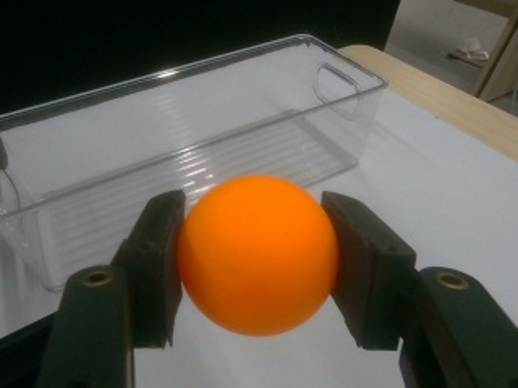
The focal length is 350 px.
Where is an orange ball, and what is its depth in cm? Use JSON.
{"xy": [256, 243], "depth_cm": 7.1}
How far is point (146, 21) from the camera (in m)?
0.95
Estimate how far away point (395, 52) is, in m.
1.90
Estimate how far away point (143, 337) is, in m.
0.07
